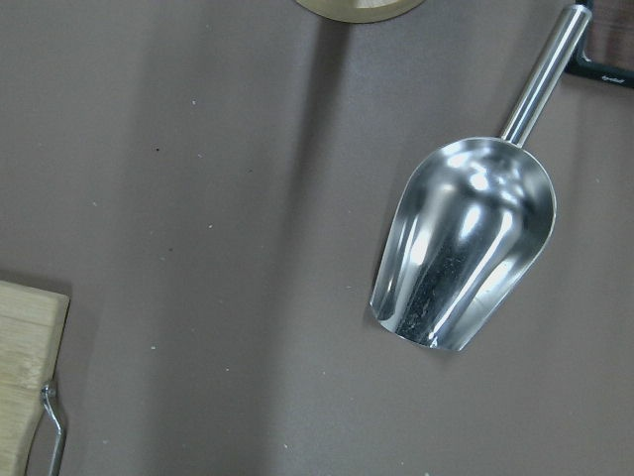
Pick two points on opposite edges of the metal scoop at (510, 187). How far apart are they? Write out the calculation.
True size ~ 8.1 cm
Endpoints: (453, 142), (554, 222)
Size in pixels = sqrt((554 - 453)**2 + (222 - 142)**2) = 129 px
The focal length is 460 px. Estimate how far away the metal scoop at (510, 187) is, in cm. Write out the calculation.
Distance from the camera = focal length * true size / size in pixels = 460 * 8.1 / 129 = 28.9 cm
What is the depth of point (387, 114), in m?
0.338
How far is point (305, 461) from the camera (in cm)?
33.0
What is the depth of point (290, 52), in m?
0.339
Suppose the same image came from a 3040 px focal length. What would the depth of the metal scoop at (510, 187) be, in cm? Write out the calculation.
Distance from the camera = focal length * true size / size in pixels = 3040 * 8.1 / 129 = 190.9 cm
